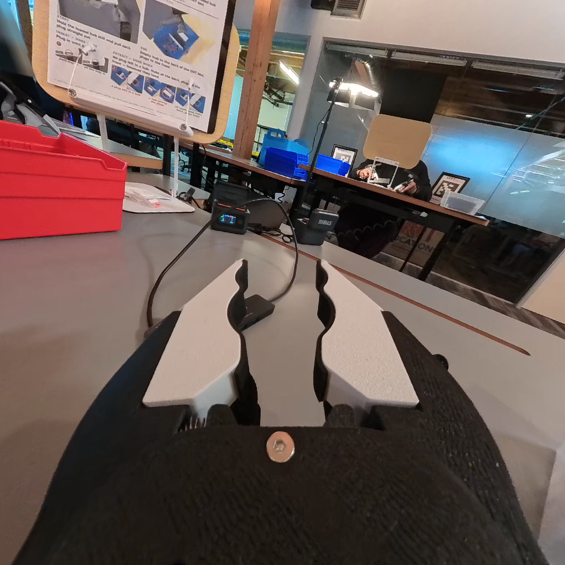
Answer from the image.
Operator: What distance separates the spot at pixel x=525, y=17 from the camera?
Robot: 2.40 m
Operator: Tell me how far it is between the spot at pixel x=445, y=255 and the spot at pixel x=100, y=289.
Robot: 4.09 m
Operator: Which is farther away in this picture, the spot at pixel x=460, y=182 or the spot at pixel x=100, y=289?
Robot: the spot at pixel x=460, y=182
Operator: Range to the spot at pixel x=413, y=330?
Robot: 0.35 m
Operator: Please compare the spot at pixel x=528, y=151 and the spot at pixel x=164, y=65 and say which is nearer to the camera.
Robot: the spot at pixel x=164, y=65
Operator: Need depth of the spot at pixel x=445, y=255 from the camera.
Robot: 3.42 m
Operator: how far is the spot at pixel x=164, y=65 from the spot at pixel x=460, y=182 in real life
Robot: 2.53 m
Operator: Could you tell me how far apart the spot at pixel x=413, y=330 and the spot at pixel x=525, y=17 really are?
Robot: 4.11 m
